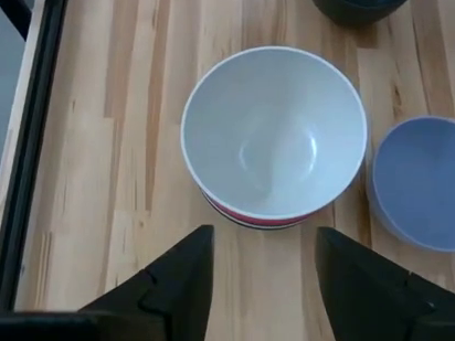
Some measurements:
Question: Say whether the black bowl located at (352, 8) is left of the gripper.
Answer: no

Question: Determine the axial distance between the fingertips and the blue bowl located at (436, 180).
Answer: 31.2 cm

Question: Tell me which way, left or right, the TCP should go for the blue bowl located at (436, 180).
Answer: right

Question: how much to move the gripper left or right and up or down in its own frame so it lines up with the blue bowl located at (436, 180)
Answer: right by 23.0 cm, down by 9.1 cm

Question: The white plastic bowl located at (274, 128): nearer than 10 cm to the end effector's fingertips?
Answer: no

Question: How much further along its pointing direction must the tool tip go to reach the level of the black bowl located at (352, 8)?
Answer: 39.0 cm

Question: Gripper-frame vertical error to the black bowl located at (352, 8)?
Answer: up by 10.7 cm

